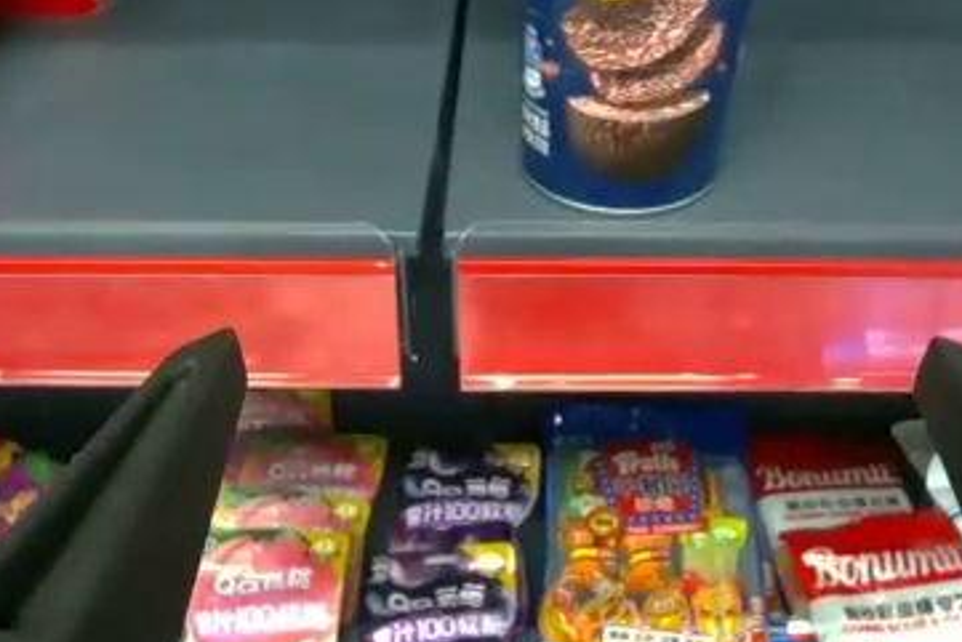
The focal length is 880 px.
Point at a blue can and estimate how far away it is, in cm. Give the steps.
Location: (635, 43)
Endpoints: (523, 61), (736, 61)
Apparent size = 736 - 523 = 213 px
Physical size: about 6.0 cm
Distance from the camera = focal length * physical size / apparent size = 880 * 6.0 / 213 = 24.8 cm
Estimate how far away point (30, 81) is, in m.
0.338
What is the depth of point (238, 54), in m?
0.350
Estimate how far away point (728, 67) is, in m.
0.248
